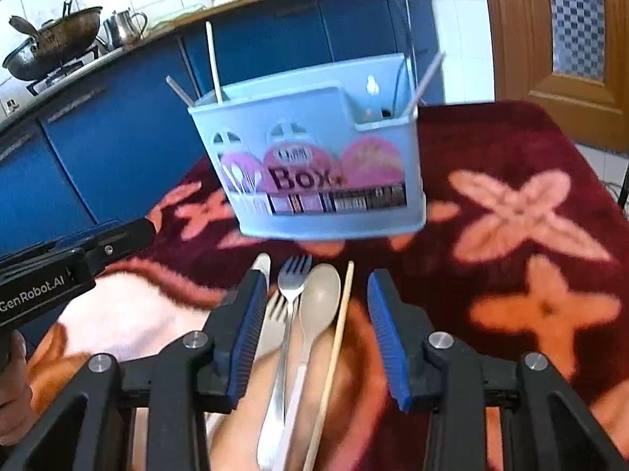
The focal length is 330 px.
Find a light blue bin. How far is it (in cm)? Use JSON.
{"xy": [309, 153], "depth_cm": 25.3}
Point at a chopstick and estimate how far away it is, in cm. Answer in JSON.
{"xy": [348, 279], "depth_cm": 23.8}
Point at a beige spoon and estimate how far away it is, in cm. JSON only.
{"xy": [319, 303], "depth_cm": 22.2}
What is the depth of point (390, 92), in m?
0.27
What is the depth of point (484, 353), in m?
0.16
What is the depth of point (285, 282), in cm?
24.6
